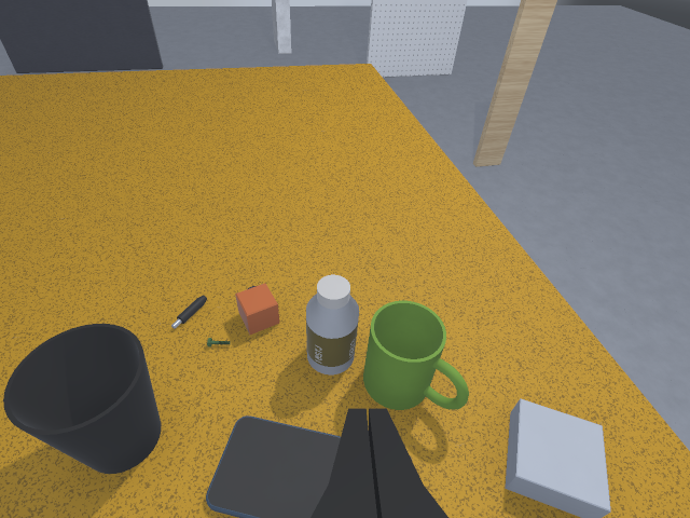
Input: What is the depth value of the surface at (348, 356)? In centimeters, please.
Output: The surface at (348, 356) sits about 41.1 cm away.
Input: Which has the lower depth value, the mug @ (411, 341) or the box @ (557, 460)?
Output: The box, I think.
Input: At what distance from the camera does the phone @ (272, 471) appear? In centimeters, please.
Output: The depth is 34.4 cm.
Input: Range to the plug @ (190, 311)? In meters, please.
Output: Roughly 0.459 m.
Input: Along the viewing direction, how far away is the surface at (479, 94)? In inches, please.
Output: Looks like 103.4 in.
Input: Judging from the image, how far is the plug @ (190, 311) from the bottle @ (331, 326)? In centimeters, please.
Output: It's about 18.4 cm.
